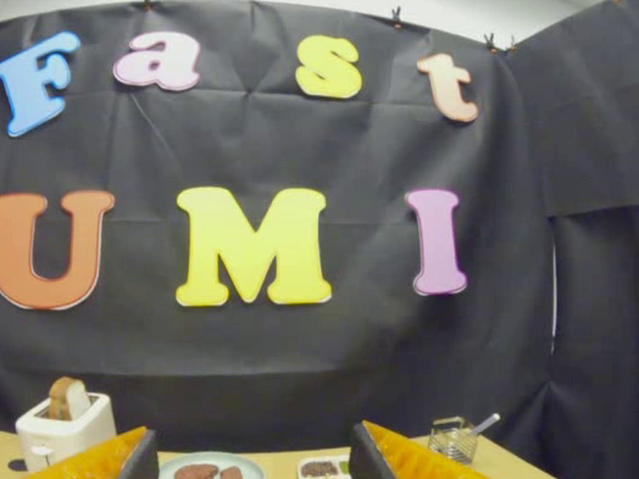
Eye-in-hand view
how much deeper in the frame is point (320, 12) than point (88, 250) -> Depth difference is 33.9 cm.
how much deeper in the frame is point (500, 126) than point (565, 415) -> Depth difference is 24.1 cm.
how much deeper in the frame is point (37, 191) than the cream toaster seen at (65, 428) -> Depth difference is 30.5 cm.
